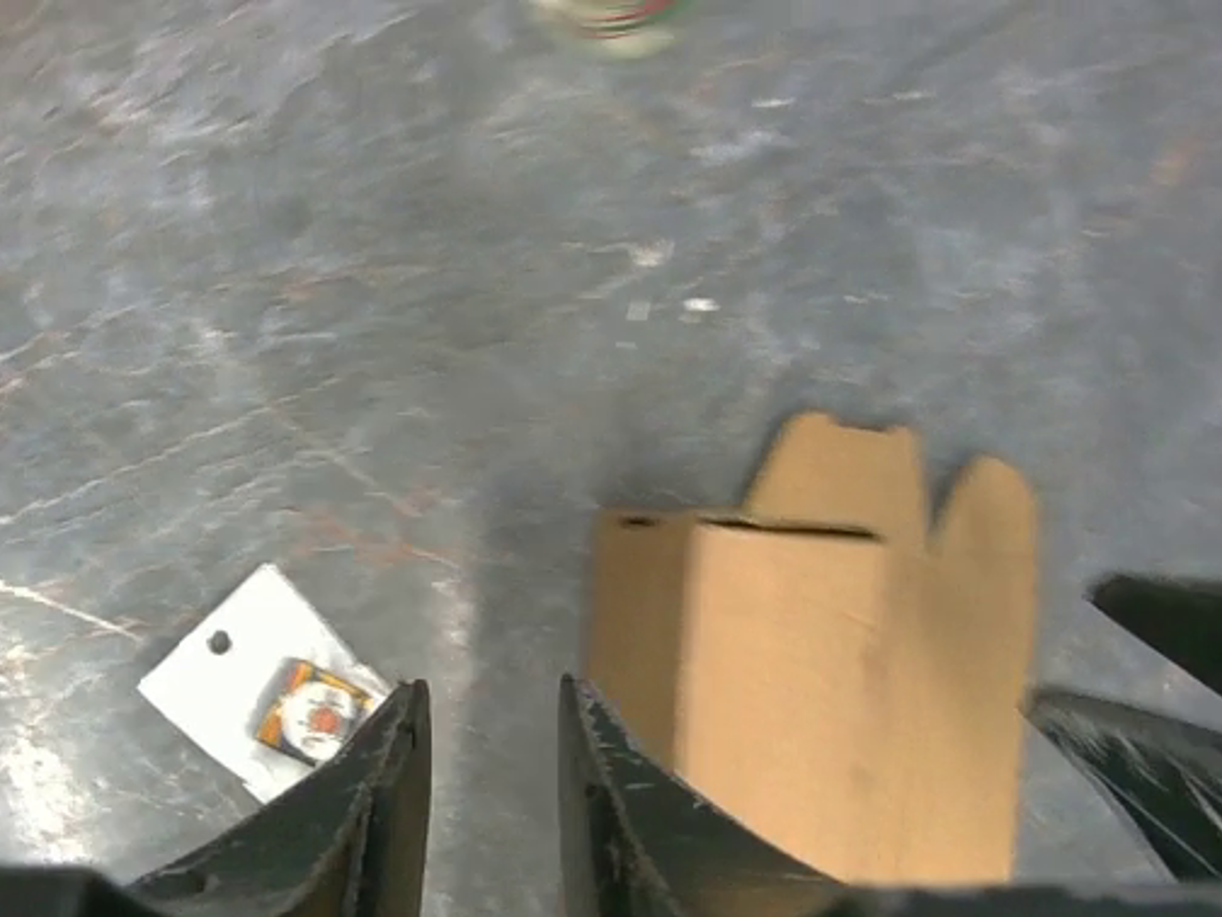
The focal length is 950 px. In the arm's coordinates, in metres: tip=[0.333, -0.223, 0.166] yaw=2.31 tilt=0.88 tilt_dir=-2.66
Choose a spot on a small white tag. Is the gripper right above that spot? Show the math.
Small white tag: at (265, 690)
Going straight down, the gripper lands at: (345, 636)
Error right in the picture ≈ -0.024 m
Error up in the picture ≈ -0.015 m
Picture right, in the arm's axes = (cos(yaw), sin(yaw)) = (cos(2.31), sin(2.31)) = (-0.674, 0.739)
Picture up, in the arm's axes = (-sin(yaw), cos(yaw)) = (-0.739, -0.674)
Move = error right * picture right + error up * picture up = -0.024 * (-0.674, 0.739) + (-0.015) * (-0.739, -0.674) = (0.027, -0.008) m
Goal = tip + move = (0.333, -0.223) + (0.027, -0.008) = (0.360, -0.231) m
Length of the move = sqrt(0.027^2 + (-0.008)^2) = 0.028 m
Lined up (within 0.02 m)? 0.028 >= 0.02, so no
